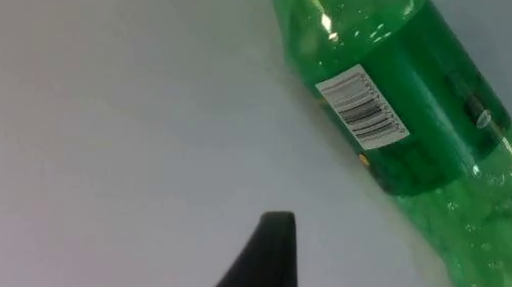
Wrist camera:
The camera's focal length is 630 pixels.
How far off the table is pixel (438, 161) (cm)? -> Its height is 5.5 cm.
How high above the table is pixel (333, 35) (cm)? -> Its height is 4.6 cm.
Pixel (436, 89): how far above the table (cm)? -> Its height is 5.8 cm.
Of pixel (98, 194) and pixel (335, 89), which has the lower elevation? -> Pixel (98, 194) is lower.
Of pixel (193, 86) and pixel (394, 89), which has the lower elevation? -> It's pixel (193, 86).
